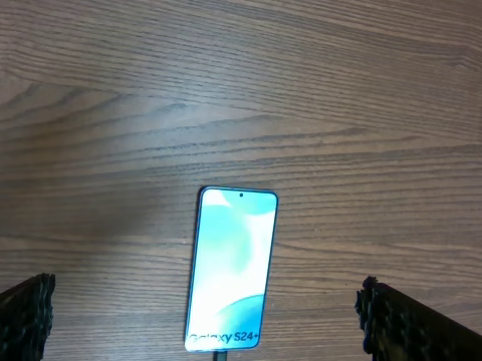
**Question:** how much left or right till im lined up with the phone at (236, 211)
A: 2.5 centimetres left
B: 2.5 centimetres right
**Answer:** B

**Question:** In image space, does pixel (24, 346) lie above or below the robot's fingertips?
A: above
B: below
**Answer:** B

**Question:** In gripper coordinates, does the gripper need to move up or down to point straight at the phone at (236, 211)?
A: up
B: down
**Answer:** B

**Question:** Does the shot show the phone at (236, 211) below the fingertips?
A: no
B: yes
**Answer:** A

